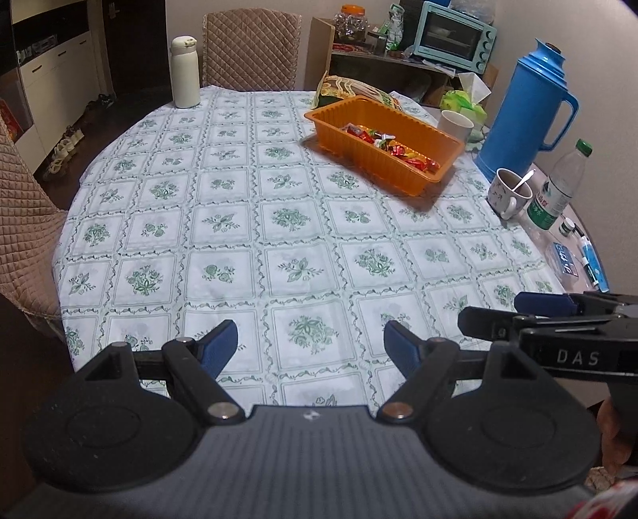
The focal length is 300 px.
So how far away from us is the surface at (337,348) in this picture? Roughly is fine. Use a full sentence.
Along the camera's viewing axis, the surface at (337,348) is 31 centimeters out.
Tell me the distance from the camera to the surface at (260,42). Roughly is fine. Use a full sentence.
Looking through the camera, the surface at (260,42) is about 105 centimeters away.
The surface at (386,66) is less than 60 centimeters from camera, true?
no
Tell me which of the surface at (205,15) and the surface at (184,205) is more distant from the lens. Use a full sentence.
Comparing the surface at (205,15) with the surface at (184,205), the object at greater depth is the surface at (205,15).
